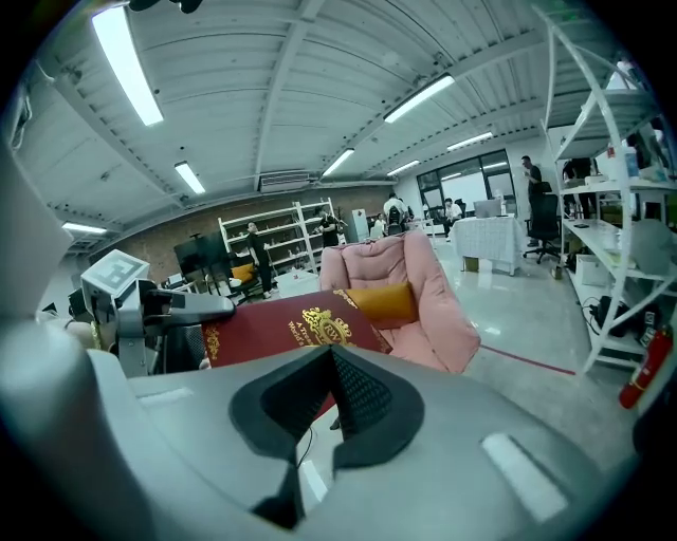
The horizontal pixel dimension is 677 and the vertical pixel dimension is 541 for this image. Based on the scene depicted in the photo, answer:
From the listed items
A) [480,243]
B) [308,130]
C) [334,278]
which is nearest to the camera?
[334,278]

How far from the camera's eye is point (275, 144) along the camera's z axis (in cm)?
247.3

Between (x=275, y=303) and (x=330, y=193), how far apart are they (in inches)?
212.54

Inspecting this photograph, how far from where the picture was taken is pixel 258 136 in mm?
2063

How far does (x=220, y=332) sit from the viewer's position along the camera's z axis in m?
0.161

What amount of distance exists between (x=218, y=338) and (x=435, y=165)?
21.843 feet

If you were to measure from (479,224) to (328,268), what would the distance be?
6.871 ft

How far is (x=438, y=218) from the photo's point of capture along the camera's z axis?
4.676 meters

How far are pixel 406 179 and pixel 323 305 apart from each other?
21.446 feet

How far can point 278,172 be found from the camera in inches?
139.26

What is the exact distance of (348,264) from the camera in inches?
37.64

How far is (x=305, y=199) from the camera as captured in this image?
4.678m

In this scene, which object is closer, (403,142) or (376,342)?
(376,342)

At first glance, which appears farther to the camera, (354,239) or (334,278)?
(354,239)

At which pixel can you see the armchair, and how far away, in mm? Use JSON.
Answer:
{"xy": [440, 317], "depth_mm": 518}

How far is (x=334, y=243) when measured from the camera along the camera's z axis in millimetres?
3767

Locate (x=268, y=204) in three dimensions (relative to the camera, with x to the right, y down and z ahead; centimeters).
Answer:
(-199.4, -185.5, 425.5)

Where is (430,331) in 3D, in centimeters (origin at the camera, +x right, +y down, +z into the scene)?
(36.5, 24.8, 55.0)
